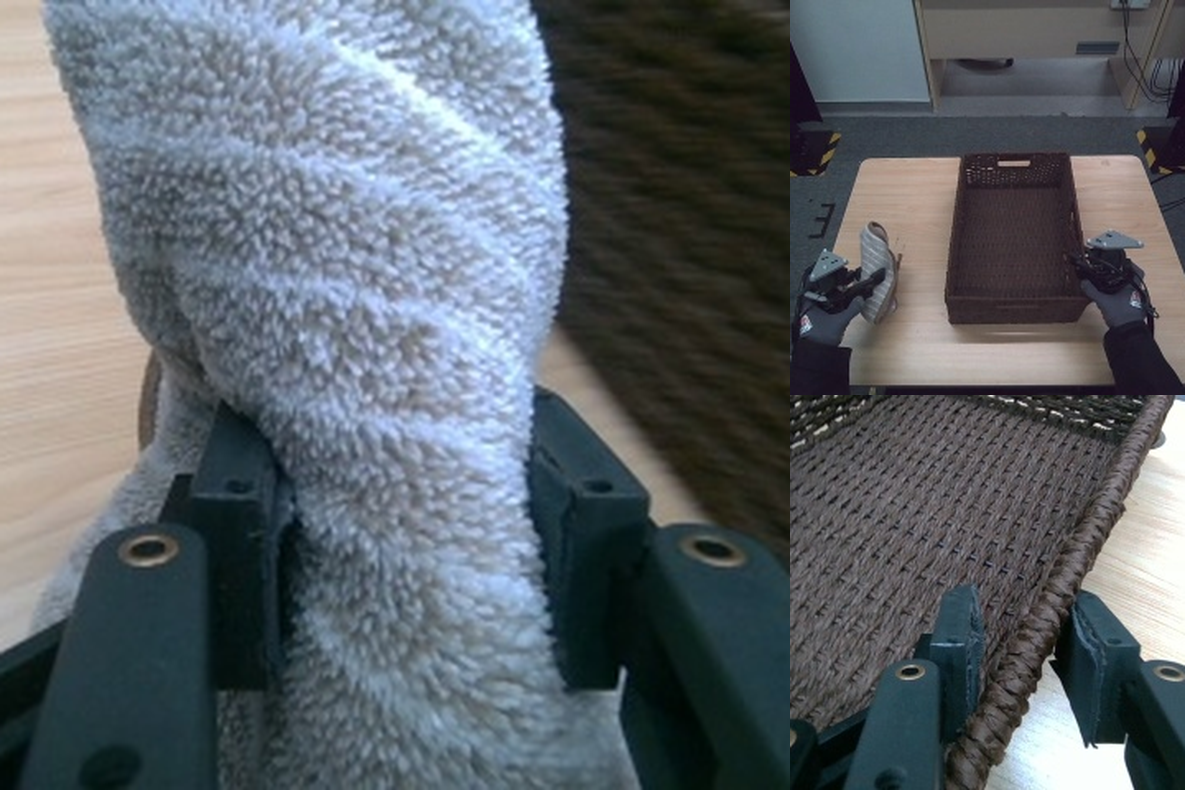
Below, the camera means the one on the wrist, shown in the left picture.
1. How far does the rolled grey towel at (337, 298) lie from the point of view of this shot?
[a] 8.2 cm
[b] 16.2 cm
[a]
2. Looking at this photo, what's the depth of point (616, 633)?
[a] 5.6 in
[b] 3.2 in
[b]
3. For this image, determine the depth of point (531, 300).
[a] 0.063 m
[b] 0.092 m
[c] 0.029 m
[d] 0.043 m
[b]
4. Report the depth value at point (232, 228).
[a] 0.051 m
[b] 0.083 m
[b]
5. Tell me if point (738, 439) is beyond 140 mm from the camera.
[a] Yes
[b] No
[a]
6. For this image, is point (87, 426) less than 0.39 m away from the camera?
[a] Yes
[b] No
[a]
